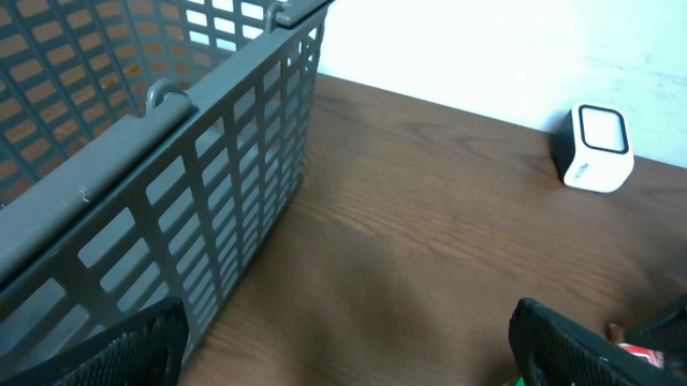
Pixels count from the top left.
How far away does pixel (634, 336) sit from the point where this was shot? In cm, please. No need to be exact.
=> 34 cm
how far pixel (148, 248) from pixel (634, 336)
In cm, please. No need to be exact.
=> 44 cm
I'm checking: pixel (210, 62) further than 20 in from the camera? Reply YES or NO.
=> NO
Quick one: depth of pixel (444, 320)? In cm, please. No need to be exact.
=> 38 cm
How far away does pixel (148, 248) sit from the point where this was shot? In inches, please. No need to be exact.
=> 7 in
